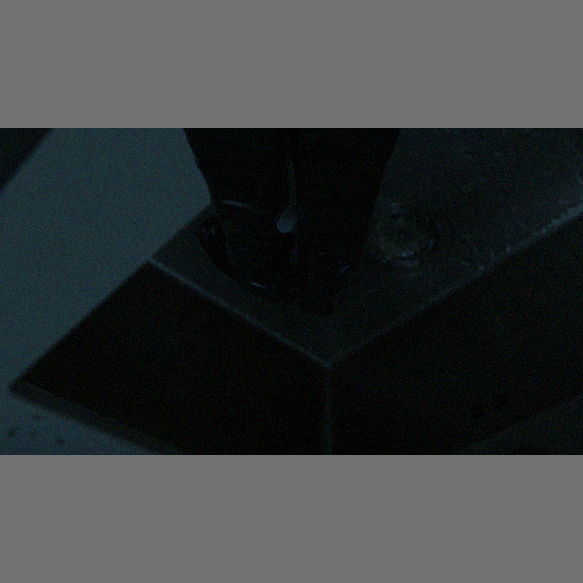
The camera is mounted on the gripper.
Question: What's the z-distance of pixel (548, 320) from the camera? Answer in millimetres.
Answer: 635 mm

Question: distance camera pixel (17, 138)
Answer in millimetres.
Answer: 730 mm

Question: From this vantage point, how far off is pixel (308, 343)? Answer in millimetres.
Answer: 846 mm

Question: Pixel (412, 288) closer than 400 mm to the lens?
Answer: no

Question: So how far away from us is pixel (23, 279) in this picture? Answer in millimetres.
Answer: 461 mm

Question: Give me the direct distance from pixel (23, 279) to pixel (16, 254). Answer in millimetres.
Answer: 26 mm

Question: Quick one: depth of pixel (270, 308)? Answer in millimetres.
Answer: 809 mm

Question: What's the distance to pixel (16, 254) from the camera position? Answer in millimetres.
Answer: 442 mm

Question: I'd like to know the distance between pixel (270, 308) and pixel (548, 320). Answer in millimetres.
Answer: 351 mm

